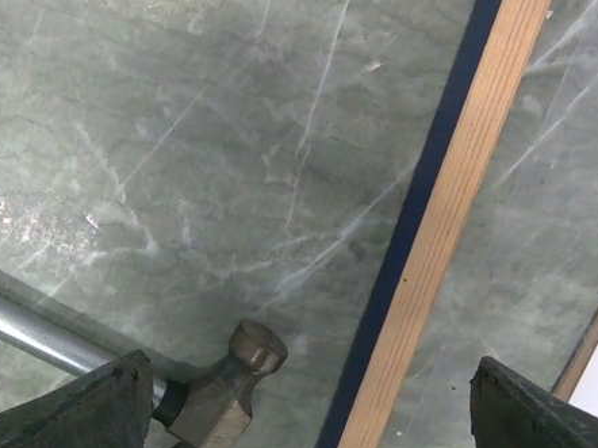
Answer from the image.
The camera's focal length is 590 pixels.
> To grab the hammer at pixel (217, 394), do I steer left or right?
Left
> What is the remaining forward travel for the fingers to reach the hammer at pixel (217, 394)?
Roughly 20 mm
